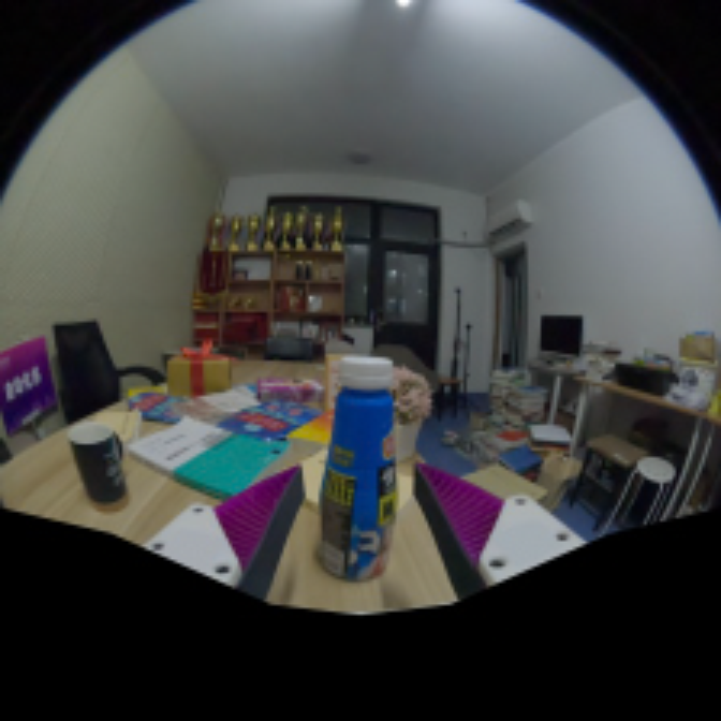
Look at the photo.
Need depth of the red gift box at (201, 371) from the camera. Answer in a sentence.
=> The z-distance from the camera to the red gift box at (201, 371) is 0.71 m.
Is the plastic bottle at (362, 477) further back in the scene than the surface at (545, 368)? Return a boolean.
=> false
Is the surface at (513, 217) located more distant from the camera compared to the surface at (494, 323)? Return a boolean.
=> false
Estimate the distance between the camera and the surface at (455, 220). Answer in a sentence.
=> The surface at (455, 220) appears at a camera distance of 3.47 m.
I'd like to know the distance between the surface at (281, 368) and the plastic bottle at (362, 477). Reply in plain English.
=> Straight-line distance, the surface at (281, 368) to the plastic bottle at (362, 477): 1.28 m.
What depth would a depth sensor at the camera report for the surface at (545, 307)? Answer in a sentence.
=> Measured from the camera, the surface at (545, 307) is 2.44 m away.
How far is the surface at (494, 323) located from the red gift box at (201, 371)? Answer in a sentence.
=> From the surface at (494, 323) to the red gift box at (201, 371) it is 3.82 m.
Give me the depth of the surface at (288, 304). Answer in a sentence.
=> The surface at (288, 304) appears at a camera distance of 3.01 m.
